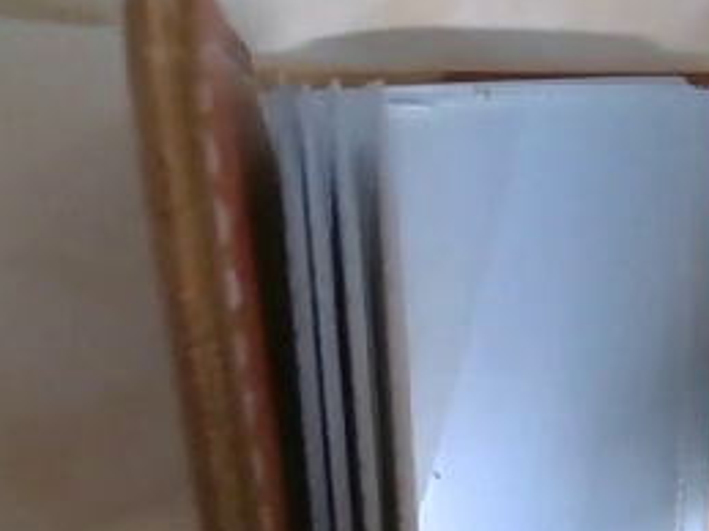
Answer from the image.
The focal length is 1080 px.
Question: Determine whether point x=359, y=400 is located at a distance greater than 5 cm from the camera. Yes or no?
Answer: yes

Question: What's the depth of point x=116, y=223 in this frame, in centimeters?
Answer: 12.0 cm

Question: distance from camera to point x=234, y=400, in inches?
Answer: 2.9 in

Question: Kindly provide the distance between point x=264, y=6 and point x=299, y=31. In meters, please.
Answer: 0.005 m

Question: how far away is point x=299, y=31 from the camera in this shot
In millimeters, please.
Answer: 129 mm

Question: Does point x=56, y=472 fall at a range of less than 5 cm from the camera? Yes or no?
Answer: no

